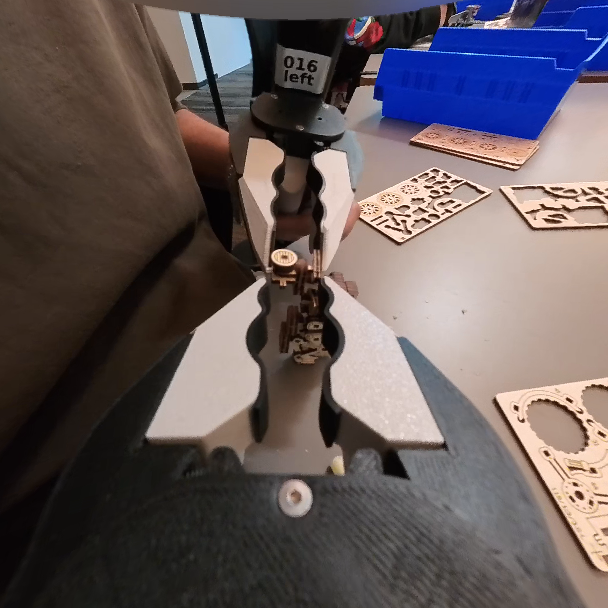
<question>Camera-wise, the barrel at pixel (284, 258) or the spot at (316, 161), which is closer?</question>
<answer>The barrel at pixel (284, 258)</answer>
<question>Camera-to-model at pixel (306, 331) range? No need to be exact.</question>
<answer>About 7 inches</answer>
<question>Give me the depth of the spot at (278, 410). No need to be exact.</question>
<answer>About 8 inches</answer>
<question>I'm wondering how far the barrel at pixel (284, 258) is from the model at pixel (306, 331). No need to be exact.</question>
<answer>About 2 inches</answer>
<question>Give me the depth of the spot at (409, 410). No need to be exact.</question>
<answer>About 3 inches</answer>
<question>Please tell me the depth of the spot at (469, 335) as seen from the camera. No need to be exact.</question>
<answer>About 9 inches</answer>
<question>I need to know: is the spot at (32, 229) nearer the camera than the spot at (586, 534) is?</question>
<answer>Yes</answer>
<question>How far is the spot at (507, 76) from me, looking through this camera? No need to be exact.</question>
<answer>About 16 inches</answer>
